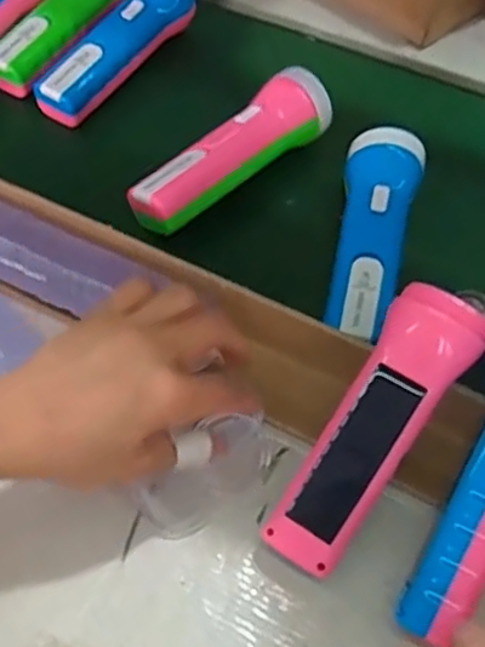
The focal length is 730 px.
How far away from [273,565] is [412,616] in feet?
0.265

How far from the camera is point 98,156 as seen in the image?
0.762m

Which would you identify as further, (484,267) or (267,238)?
(267,238)

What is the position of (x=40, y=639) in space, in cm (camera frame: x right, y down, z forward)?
(-10.8, 16.9, 37.4)

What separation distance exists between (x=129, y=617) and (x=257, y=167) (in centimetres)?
31.7

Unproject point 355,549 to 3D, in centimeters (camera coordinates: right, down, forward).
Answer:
(6.2, 12.6, 40.3)

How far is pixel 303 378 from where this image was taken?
1.451 ft

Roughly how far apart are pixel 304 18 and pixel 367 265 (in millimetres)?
305

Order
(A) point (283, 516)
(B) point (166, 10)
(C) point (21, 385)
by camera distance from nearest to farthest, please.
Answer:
(C) point (21, 385), (A) point (283, 516), (B) point (166, 10)

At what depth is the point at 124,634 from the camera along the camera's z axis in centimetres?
37.5

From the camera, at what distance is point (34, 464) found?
0.323 metres

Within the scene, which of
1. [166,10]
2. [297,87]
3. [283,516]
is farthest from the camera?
[166,10]

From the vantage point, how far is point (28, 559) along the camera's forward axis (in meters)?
0.396

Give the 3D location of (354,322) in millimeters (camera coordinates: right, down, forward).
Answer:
(68, 1, 459)

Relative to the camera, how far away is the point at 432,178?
571 mm

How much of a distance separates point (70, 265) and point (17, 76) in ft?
0.744

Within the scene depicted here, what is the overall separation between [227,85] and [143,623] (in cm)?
52.4

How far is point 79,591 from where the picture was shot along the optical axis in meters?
0.387

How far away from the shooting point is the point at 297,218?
2.081 ft

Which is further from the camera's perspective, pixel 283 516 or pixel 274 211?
pixel 274 211

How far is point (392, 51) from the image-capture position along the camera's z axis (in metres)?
0.658

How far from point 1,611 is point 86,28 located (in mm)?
465

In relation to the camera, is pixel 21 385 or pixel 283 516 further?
pixel 283 516
